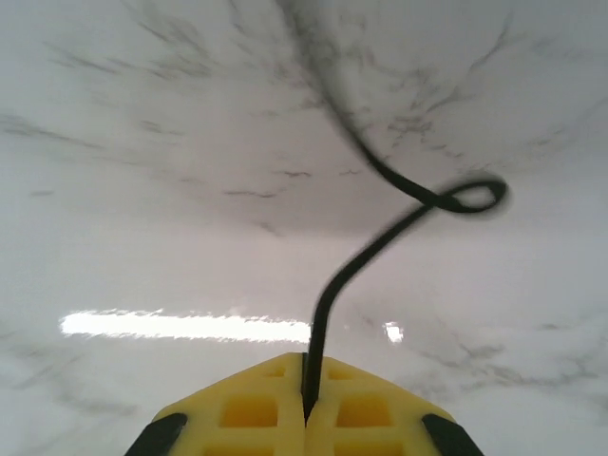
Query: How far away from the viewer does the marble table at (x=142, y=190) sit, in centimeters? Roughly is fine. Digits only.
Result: 13
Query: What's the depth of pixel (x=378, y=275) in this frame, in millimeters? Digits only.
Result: 137
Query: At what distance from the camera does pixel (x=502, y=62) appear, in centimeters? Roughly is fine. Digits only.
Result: 12
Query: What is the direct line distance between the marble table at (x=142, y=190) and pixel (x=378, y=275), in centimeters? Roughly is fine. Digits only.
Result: 9
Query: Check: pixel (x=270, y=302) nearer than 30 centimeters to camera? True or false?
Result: true
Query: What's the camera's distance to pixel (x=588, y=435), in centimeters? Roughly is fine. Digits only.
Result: 16
